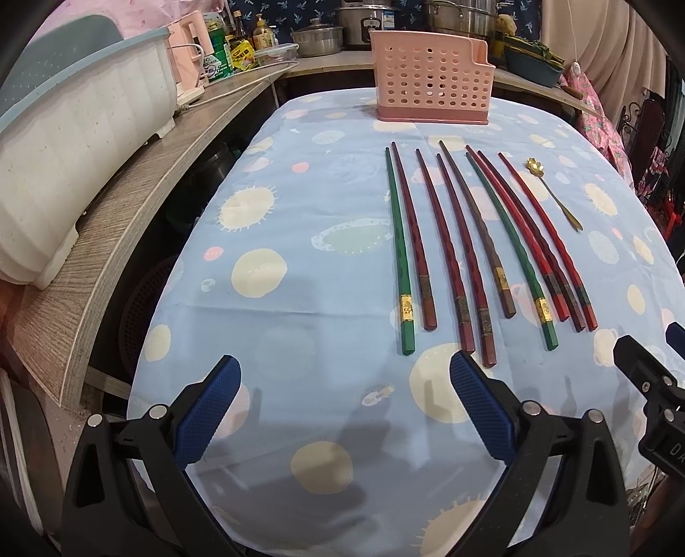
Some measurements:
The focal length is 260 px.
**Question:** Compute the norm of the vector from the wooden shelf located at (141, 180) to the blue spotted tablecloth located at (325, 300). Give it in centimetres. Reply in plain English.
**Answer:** Going straight from the wooden shelf located at (141, 180) to the blue spotted tablecloth located at (325, 300) covers 24.5 centimetres.

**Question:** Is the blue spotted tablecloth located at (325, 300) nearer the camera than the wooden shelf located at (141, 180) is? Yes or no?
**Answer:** Yes.

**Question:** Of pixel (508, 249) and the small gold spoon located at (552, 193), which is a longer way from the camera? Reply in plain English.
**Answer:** Of the two, pixel (508, 249) and the small gold spoon located at (552, 193), the farther is the small gold spoon located at (552, 193).

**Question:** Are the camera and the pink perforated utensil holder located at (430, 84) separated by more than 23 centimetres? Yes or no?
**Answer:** Yes.

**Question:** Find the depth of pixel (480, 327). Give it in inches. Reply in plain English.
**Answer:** The range from the camera to pixel (480, 327) is 6.1 inches.

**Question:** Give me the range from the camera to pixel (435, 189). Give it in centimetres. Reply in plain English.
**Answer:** The distance between the lens and pixel (435, 189) is 23.7 centimetres.

